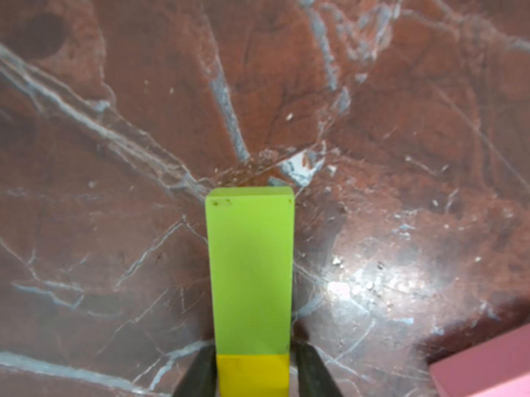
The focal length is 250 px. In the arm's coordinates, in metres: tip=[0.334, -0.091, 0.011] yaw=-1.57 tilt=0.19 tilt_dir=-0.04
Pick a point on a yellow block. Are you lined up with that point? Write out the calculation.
Yellow block: at (253, 393)
Going straight down, the gripper lands at: (257, 359)
Gap right in the picture ~ -0.002 m
Gap up in the picture ~ -0.003 m
Picture right, in the arm's axes = (cos(yaw), sin(yaw)) = (cos(-1.57), sin(-1.57)) = (0.001, -1.000)
Picture up, in the arm's axes = (-sin(yaw), cos(yaw)) = (1.000, 0.001)
Move = gap right * picture right + gap up * picture up = -0.002 * (0.001, -1.000) + (-0.003) * (1.000, 0.001) = (-0.003, 0.002) m
New position = tip + move = (0.334, -0.091) + (-0.003, 0.002) = (0.331, -0.089) m
Distance to move = sqrt((-0.003)**2 + 0.002**2) = 0.004 m
Lined up (within 0.02 m)? 0.004 < 0.02, so yes
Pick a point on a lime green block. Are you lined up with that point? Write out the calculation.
Lime green block: at (250, 269)
Going straight down, the gripper lands at: (257, 359)
Gap right in the picture ~ -0.002 m
Gap up in the picture ~ 0.041 m
Picture right, in the arm's axes = (cos(yaw), sin(yaw)) = (cos(-1.57), sin(-1.57)) = (0.001, -1.000)
Picture up, in the arm's axes = (-sin(yaw), cos(yaw)) = (1.000, 0.001)
Move = gap right * picture right + gap up * picture up = -0.002 * (0.001, -1.000) + 0.041 * (1.000, 0.001) = (0.041, 0.002) m
New position = tip + move = (0.334, -0.091) + (0.041, 0.002) = (0.375, -0.089) m
Distance to move = sqrt(0.041**2 + 0.002**2) = 0.041 m
Lined up (within 0.02 m)? 0.041 >= 0.02, so no
